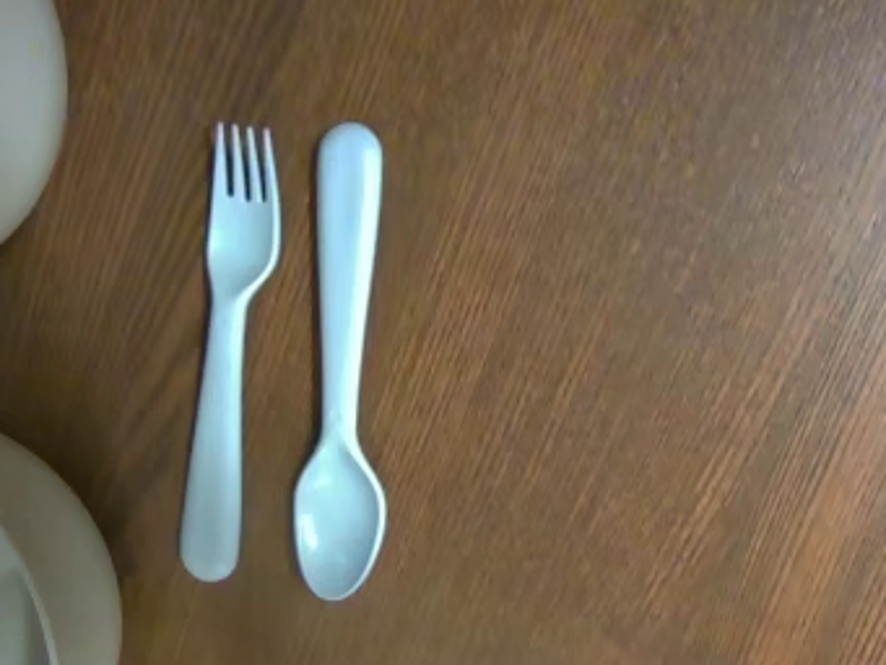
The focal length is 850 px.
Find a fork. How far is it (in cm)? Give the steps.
Location: (242, 250)
Edge pixels: (213, 581), (253, 128)
Size in the image = sqrt((253 - 213)**2 + (581 - 128)**2) = 455 px
Physical size ~ 16.2 cm
Depth = focal length * physical size / size in the image = 850 * 16.2 / 455 = 30.3 cm
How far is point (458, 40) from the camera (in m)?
0.27
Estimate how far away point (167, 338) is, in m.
0.30
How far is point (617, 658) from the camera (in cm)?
30.0
